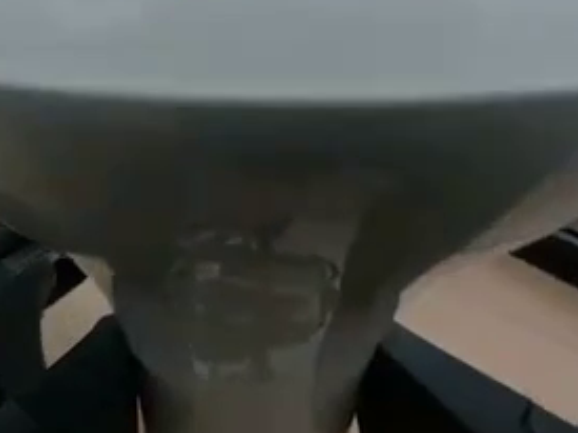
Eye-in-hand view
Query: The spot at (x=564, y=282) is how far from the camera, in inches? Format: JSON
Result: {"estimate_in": 13}
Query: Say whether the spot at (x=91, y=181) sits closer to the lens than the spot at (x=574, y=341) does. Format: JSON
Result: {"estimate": true}
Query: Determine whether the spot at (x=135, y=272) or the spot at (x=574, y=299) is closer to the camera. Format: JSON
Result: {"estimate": "spot at (x=135, y=272)"}
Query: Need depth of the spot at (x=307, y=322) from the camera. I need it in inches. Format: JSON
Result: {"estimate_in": 3}
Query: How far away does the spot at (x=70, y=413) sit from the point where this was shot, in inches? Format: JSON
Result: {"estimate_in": 3}
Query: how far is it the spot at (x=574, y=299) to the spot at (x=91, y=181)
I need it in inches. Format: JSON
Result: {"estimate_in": 12}
